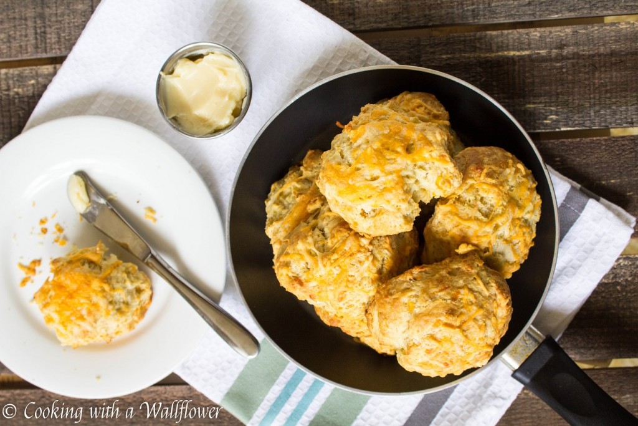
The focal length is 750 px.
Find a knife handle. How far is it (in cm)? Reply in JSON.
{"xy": [209, 310], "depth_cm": 51.2}
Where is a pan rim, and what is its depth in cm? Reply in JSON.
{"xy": [528, 141], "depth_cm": 46.1}
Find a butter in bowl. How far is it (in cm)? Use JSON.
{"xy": [204, 90], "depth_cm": 50.2}
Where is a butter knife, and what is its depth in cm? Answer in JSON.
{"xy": [153, 261], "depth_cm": 51.8}
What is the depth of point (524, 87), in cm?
53.3
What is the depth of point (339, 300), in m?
0.445
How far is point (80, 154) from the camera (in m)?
0.525
